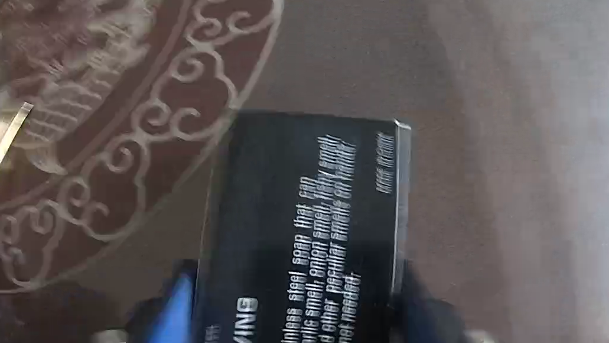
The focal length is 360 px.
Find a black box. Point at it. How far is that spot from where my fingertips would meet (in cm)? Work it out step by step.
Where the fingertips would meet: at (293, 273), depth ≈ 12.9 cm
Black box: at (306, 211), depth ≈ 10.3 cm
Ahead = object depth - fingertip depth = 10.3 - 12.9 = -2.6 cm
Right of the fingertips ≈ 0.3 cm
Down from the fingertips ≈ -2.6 cm
Straight-line distance = sqrt(ahead^2 + right^2 + down^2) = sqrt((-2.6)^2 + 0.3^2 + (-2.6)^2) = 3.7 cm
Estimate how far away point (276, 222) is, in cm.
10.2
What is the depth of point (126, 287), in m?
0.138
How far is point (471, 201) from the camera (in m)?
0.132
